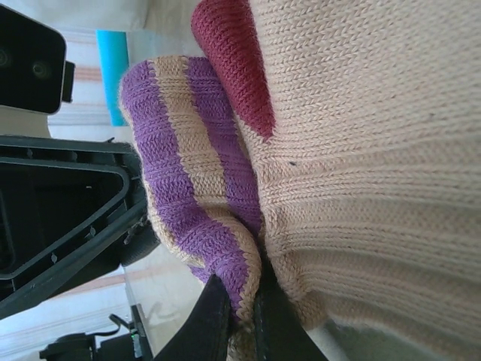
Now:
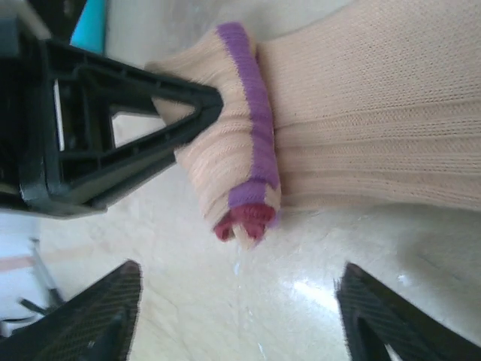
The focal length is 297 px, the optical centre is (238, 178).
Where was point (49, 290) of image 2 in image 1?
[131, 306]
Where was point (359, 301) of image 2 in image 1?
on the gripper
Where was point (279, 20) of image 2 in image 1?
hidden
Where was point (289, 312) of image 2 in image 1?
out of view
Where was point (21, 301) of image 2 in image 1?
[110, 316]
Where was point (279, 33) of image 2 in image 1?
hidden
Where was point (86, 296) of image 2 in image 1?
on the gripper
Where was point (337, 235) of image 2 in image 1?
hidden
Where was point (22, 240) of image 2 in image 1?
hidden
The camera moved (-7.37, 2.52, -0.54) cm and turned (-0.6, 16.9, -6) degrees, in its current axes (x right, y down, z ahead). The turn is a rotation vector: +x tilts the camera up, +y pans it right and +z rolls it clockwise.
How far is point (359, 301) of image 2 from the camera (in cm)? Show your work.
In image 1: it moves with the camera, so can't triangulate
Depth ~ 8.0 cm
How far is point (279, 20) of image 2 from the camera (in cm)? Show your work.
In image 1: hidden, so can't triangulate
Depth ~ 14.4 cm
